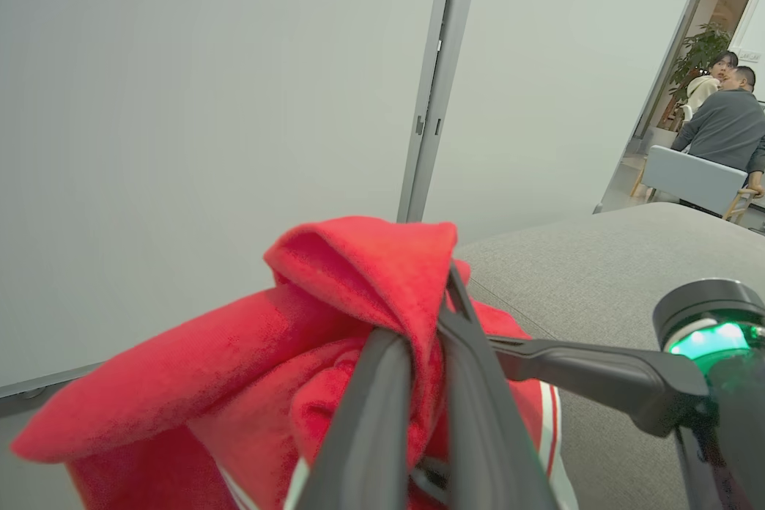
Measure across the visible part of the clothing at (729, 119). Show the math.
Physical size ≈ 47.4 cm
Edges: (716, 162), (740, 88)
Size in pixels = √((740 - 716)² + (162 - 88)²) = 78 px
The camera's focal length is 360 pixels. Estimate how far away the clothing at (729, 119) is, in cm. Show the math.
Depth = focal length × physical size / size in pixels = 360 × 47.4 / 78 = 218.8 cm
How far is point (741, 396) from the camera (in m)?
0.103
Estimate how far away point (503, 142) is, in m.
0.913
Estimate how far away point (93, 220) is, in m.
0.468
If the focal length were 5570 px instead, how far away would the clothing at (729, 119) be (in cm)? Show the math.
Depth = focal length × physical size / size in pixels = 5570 × 47.4 / 78 = 3384.8 cm
